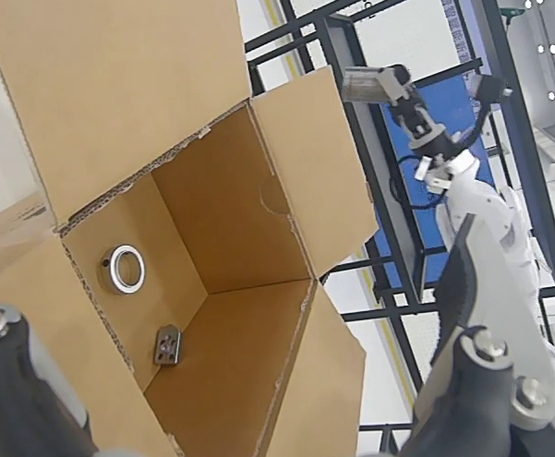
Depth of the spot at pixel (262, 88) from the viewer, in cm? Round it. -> approximately 145 cm
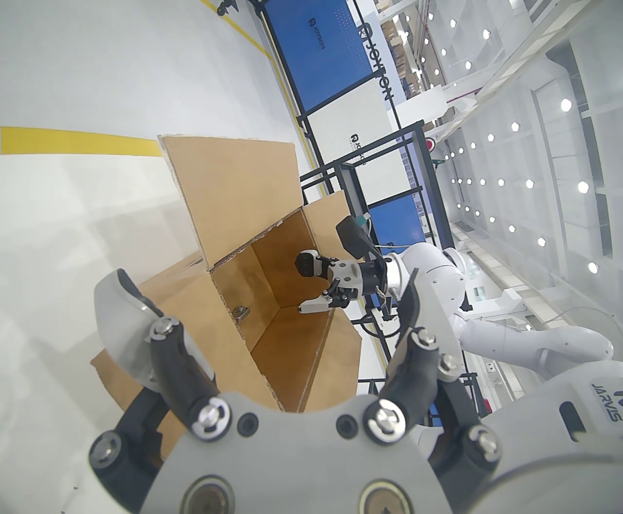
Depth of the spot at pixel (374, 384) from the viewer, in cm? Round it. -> approximately 166 cm
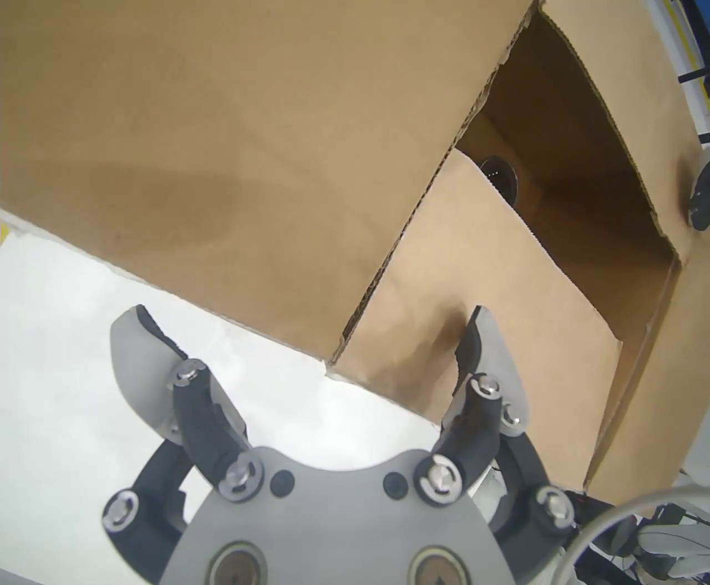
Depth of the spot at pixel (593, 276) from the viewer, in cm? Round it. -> approximately 23 cm
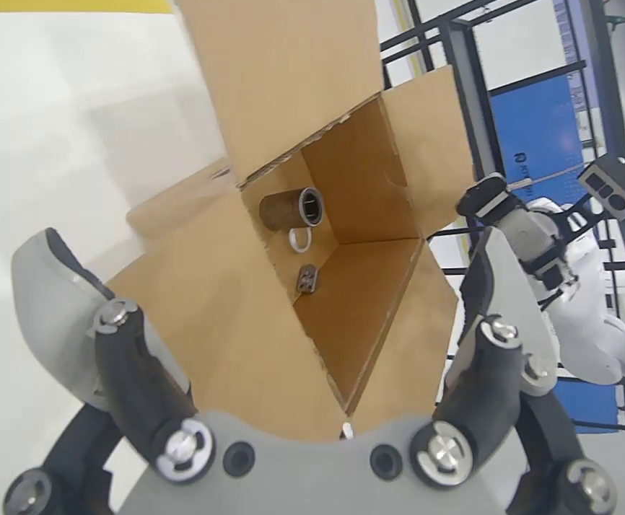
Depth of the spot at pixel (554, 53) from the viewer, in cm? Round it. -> approximately 222 cm
